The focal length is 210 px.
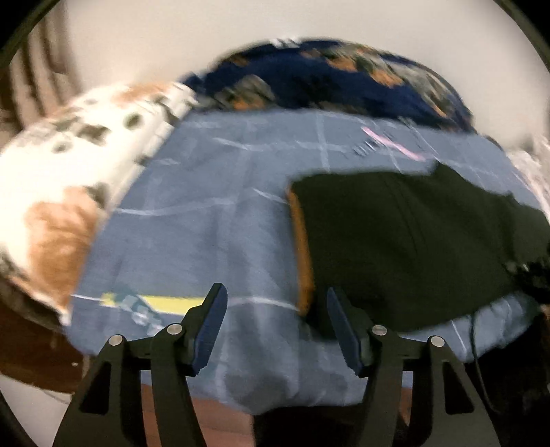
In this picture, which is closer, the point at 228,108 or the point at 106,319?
the point at 106,319

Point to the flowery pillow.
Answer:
[62, 179]

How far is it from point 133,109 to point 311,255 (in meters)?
0.456

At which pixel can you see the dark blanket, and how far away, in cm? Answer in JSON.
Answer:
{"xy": [344, 86], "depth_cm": 35.6}

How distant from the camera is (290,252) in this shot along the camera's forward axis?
207 millimetres

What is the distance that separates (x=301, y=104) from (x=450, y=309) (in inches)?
17.69

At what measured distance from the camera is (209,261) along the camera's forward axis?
206mm

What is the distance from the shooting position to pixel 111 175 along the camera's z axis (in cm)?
26.1

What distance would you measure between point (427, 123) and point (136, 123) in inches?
26.74

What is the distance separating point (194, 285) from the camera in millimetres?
192

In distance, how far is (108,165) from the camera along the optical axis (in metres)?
0.257

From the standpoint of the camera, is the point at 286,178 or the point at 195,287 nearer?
the point at 195,287

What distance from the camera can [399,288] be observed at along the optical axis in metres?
0.159

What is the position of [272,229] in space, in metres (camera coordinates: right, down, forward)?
(-0.003, -0.003, 0.223)

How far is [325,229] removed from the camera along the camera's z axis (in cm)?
19.1

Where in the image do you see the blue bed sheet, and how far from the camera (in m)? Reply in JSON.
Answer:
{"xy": [206, 241], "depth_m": 0.219}

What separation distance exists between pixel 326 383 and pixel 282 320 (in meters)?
0.068

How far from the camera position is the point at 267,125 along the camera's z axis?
1.181ft

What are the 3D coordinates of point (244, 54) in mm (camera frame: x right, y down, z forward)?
(-80, -461, 402)

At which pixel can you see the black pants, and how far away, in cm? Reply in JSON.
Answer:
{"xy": [406, 254], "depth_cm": 17.3}

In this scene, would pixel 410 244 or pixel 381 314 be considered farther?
pixel 410 244
